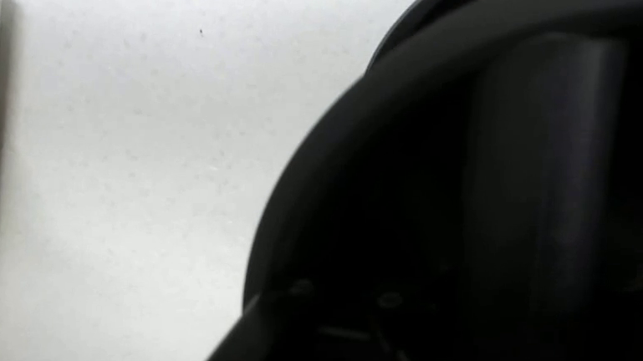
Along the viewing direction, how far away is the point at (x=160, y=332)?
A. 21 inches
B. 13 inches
A
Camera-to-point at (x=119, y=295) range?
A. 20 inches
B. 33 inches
A
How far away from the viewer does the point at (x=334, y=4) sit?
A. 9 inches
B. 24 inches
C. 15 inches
C
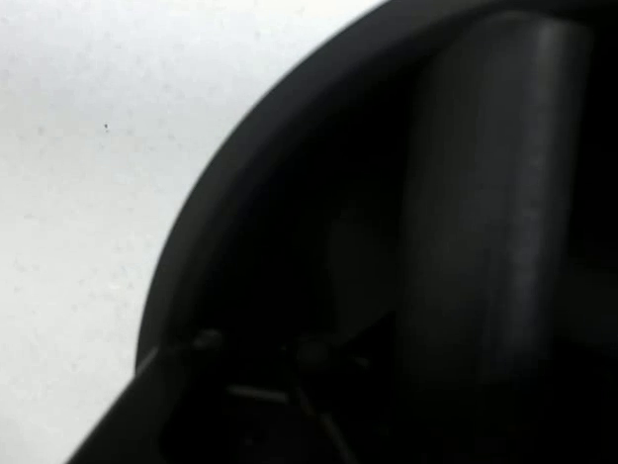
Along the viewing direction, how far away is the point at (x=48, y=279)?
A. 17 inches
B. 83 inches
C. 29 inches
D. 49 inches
A
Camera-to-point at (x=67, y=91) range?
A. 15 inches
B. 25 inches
A
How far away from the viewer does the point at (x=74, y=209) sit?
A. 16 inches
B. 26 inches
A
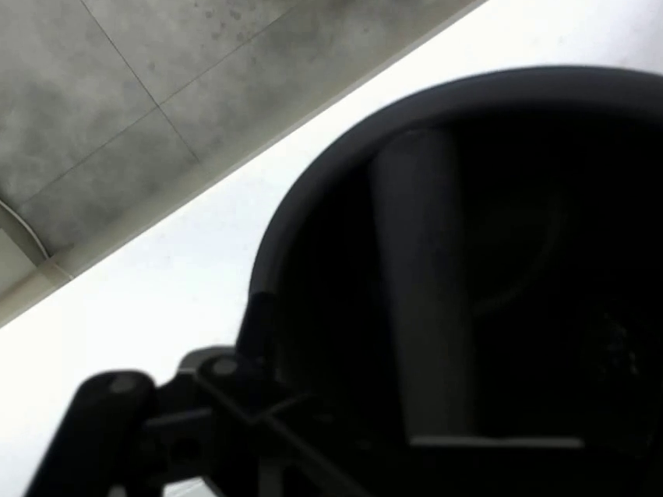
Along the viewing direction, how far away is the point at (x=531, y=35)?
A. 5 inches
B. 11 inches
B
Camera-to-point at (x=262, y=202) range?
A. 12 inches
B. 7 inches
A
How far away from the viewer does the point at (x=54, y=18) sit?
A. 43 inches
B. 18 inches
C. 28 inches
A
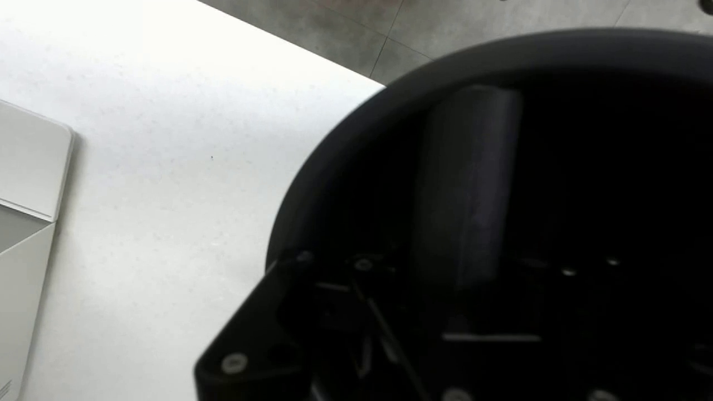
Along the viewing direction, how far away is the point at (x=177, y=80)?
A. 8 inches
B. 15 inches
B
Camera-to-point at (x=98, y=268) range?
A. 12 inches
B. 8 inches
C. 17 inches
C
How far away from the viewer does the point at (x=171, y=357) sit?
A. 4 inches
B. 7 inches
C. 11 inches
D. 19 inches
D
